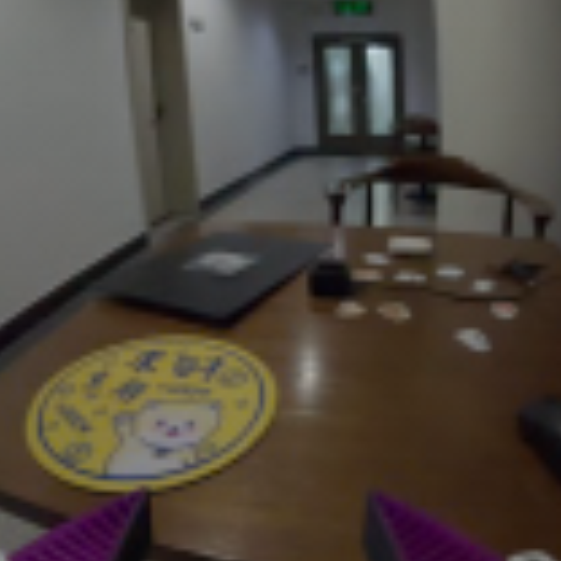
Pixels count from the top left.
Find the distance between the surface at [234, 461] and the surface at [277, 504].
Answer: 0.05 meters
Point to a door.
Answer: [358, 89]
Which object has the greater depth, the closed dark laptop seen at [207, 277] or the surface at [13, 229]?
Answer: the surface at [13, 229]
